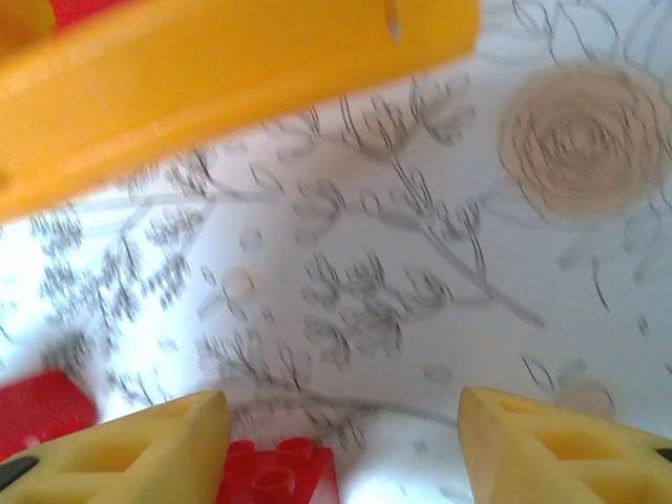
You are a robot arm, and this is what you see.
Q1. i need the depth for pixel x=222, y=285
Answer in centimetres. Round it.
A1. Approx. 12 cm

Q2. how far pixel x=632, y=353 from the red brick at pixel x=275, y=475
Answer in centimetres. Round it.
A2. Approx. 9 cm

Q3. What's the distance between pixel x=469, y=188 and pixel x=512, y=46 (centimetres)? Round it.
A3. Approx. 4 cm

